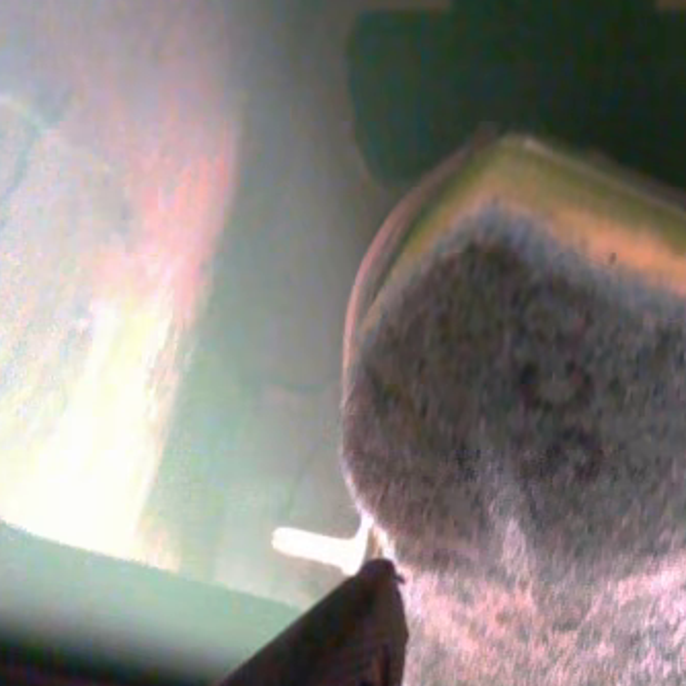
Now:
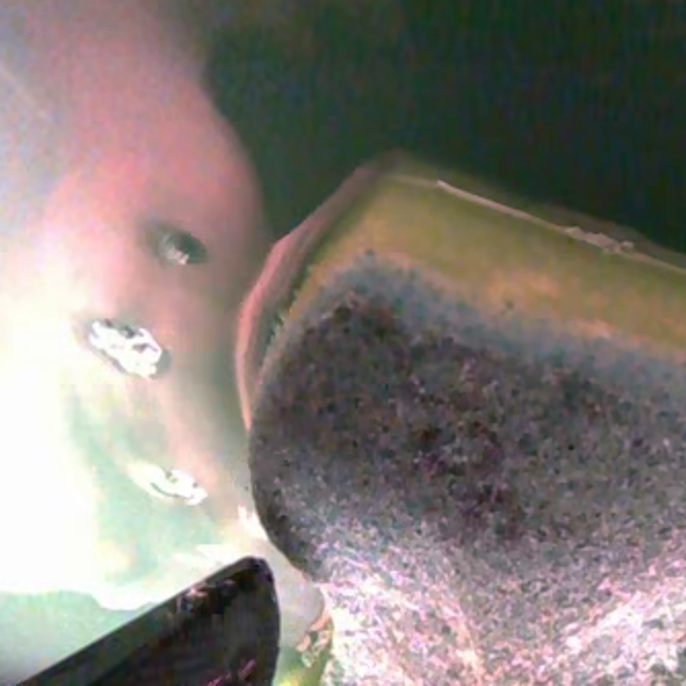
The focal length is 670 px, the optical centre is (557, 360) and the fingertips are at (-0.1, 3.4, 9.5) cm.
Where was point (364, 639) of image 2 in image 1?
[426, 586]
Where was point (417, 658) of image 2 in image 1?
[472, 603]
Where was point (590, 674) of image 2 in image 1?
[626, 629]
